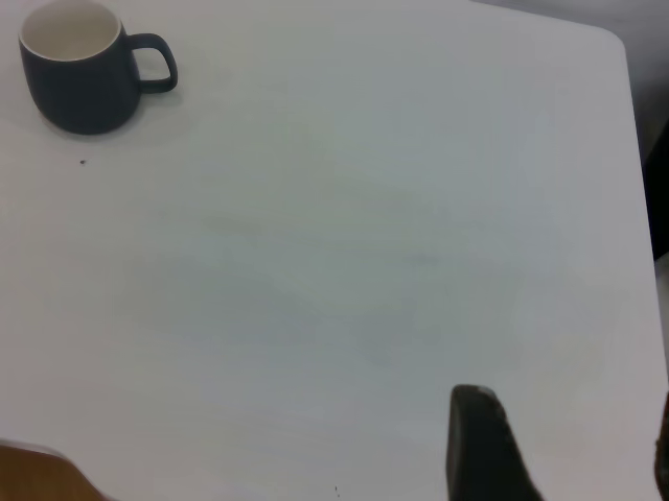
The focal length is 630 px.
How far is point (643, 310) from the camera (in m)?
0.529
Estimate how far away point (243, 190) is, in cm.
55.1
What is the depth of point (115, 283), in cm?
49.6
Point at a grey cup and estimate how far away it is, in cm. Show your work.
Pixel: (78, 79)
Edge pixels: (33, 100), (126, 33)
Span in pixels = sqrt((126 - 33)**2 + (100 - 33)**2) = 115 px
Real span ~ 10.0 cm
Depth = focal length * real span / span in pixels = 630 * 10.0 / 115 = 54.8 cm
